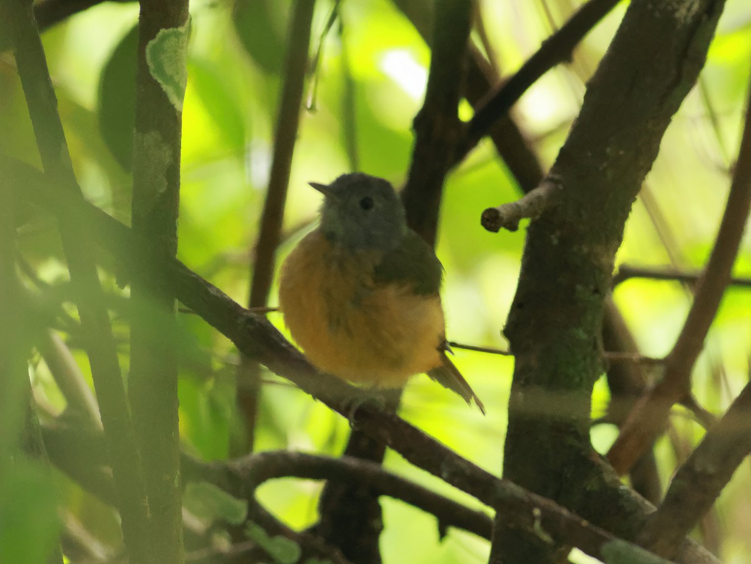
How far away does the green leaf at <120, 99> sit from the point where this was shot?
22.6 inches
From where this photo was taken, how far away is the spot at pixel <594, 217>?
23.9 inches
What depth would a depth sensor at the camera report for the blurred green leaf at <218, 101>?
25.0 inches
